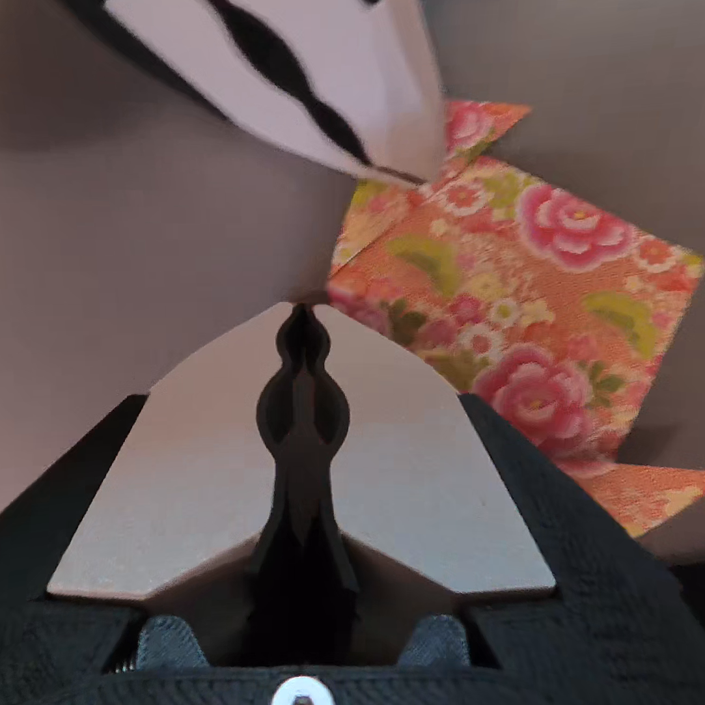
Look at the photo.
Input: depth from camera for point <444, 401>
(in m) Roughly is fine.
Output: 0.10 meters
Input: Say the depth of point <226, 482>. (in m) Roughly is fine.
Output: 0.08 meters
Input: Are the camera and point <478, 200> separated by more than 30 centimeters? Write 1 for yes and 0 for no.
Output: 0
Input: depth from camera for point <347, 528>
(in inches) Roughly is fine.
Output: 3 inches
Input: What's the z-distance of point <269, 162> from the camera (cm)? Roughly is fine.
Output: 15 centimeters
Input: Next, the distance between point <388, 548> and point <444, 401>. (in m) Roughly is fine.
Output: 0.03 meters
